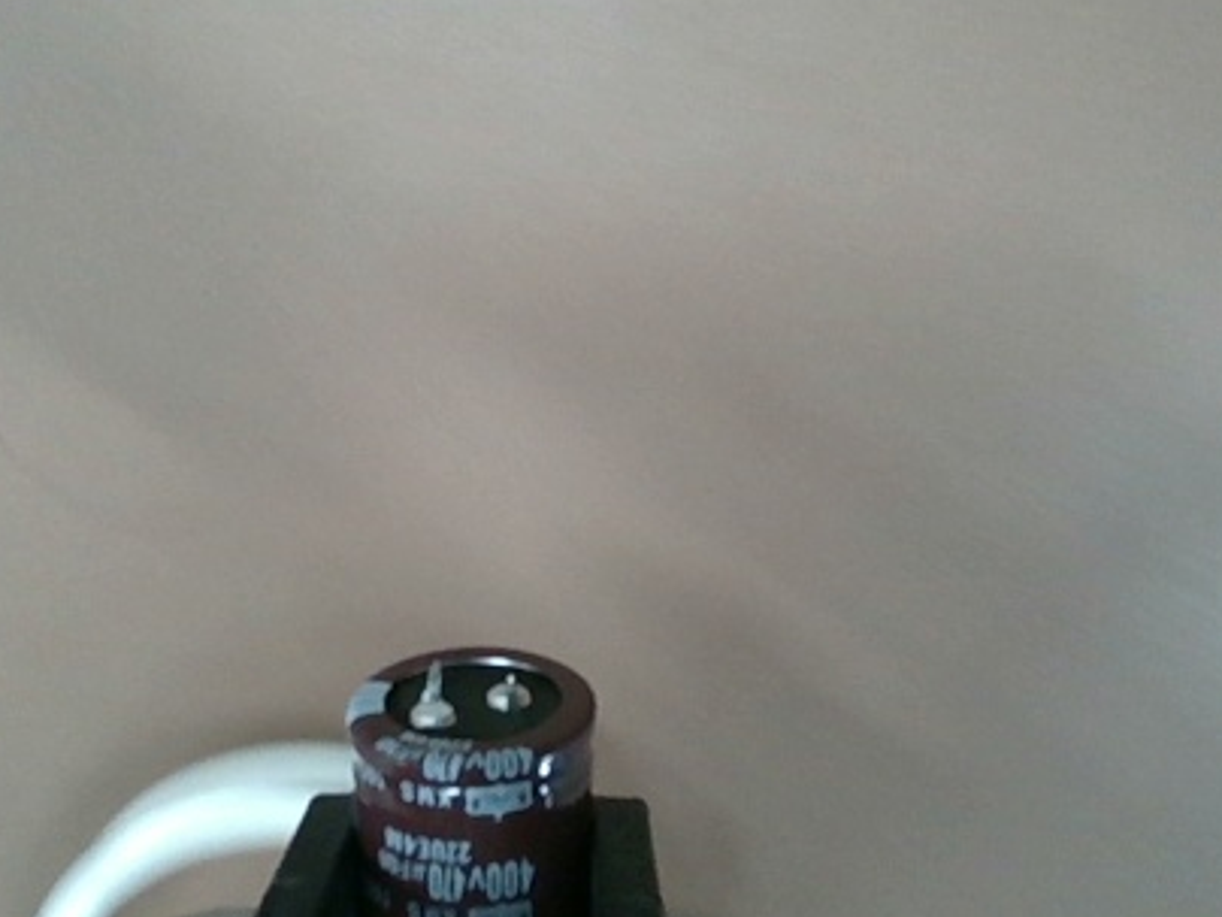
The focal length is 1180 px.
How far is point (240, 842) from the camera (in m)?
0.273
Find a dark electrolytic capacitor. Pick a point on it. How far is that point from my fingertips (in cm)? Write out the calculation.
Where the fingertips would meet: pixel (474, 904), depth ≈ 16.4 cm
Dark electrolytic capacitor: pixel (473, 736), depth ≈ 13.9 cm
Forward = object depth - fingertip depth = 13.9 - 16.4 = -2.5 cm
Right of the fingertips ≈ 0.1 cm
Down from the fingertips ≈ -3.0 cm
Total distance = sqrt(forward^2 + right^2 + down^2) = sqrt((-2.5)^2 + 0.1^2 + (-3.0)^2) = 3.9 cm
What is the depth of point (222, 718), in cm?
28.8
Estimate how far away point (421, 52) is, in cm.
24.1
